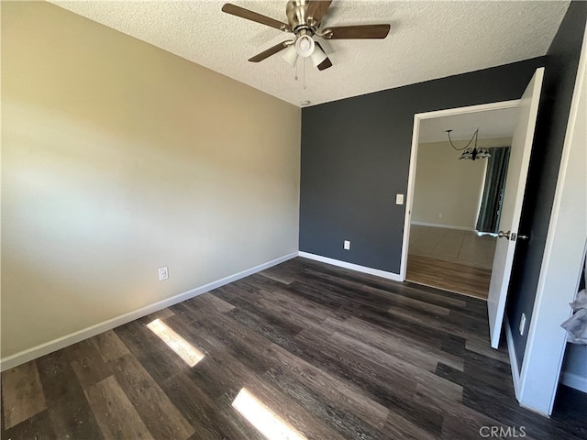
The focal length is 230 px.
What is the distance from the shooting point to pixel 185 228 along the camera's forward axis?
2.37 meters

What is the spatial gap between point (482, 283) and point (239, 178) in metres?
3.42

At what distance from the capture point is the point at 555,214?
118cm

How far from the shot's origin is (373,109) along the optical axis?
2.95m

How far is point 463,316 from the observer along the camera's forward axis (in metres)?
2.21

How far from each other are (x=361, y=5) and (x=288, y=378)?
2.50m

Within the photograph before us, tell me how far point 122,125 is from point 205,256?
4.77 feet

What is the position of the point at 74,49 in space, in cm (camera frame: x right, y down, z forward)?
(-155, -121, 161)

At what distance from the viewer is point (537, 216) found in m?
1.59

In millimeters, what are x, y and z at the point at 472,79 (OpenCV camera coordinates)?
(1835, -1441, 2320)

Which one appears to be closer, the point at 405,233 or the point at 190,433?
the point at 190,433

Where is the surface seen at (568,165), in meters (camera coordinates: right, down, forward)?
(1.37, -0.27, 1.13)

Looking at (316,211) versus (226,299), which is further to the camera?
(316,211)

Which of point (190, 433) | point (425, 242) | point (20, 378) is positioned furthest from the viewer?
point (425, 242)

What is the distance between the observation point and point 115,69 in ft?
5.87

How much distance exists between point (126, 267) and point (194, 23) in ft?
6.70

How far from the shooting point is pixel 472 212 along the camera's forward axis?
21.0 feet

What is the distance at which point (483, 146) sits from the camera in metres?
6.02

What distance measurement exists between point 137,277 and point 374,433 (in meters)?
2.13

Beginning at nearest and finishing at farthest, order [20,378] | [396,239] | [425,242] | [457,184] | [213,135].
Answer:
[20,378] < [213,135] < [396,239] < [425,242] < [457,184]

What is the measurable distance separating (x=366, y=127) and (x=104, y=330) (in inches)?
139

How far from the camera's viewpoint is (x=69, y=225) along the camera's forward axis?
168 cm
